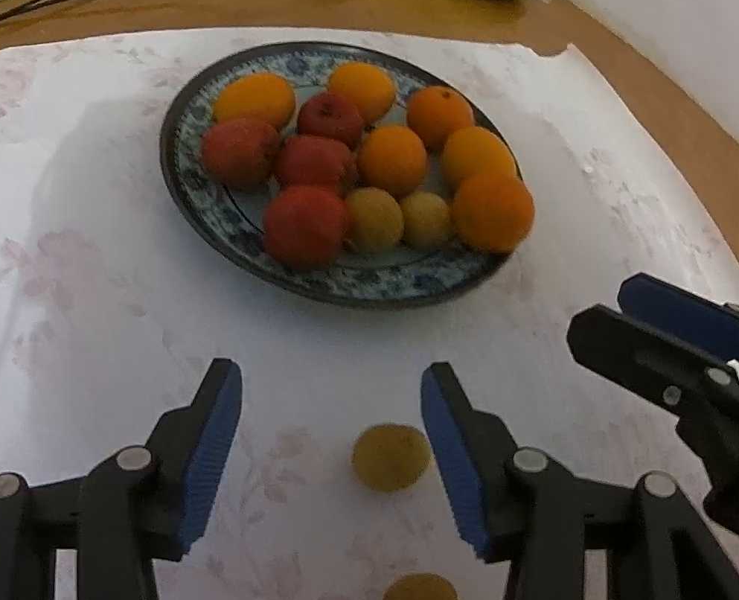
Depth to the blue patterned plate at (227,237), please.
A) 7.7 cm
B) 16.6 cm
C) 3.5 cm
B
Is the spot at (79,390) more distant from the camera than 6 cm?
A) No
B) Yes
B
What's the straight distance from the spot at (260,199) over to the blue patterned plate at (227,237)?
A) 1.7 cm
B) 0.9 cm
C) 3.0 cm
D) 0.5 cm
C
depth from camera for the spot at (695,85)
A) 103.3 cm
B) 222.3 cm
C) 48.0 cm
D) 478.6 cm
C
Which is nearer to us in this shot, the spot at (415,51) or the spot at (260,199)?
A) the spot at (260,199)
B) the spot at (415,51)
A
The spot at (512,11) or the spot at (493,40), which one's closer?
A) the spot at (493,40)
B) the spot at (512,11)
A
